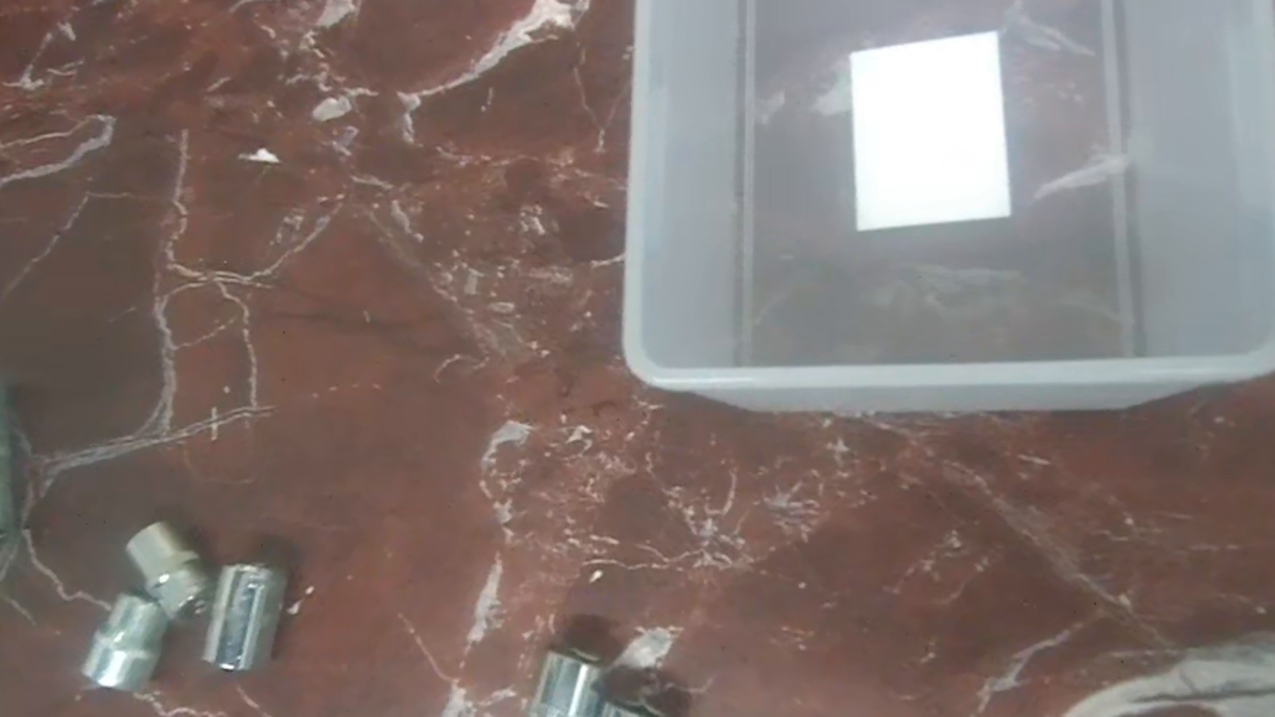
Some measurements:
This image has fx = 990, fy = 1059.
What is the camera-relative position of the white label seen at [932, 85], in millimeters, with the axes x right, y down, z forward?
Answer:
(86, -68, 249)
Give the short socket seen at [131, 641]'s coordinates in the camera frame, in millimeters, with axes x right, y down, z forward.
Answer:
(-128, 69, 277)
